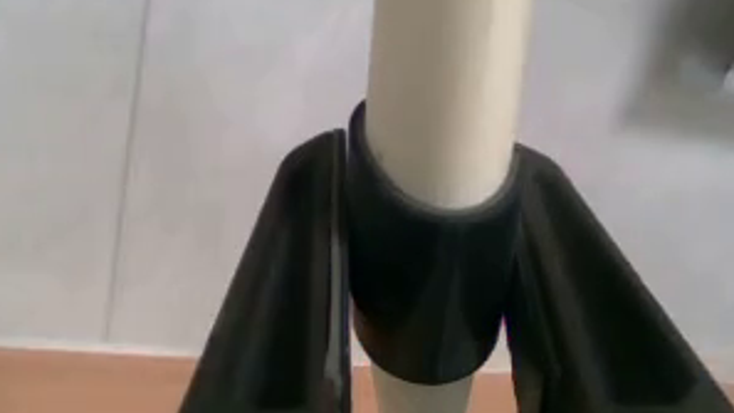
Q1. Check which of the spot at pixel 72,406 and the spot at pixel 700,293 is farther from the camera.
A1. the spot at pixel 700,293

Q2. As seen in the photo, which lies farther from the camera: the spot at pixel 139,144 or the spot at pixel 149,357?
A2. the spot at pixel 149,357

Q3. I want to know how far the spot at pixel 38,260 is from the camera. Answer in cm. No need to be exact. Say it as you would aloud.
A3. sixty-four centimetres

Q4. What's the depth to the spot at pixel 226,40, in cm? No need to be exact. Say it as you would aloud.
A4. fifty-eight centimetres

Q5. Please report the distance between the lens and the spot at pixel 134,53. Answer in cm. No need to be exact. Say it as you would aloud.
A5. fifty-seven centimetres

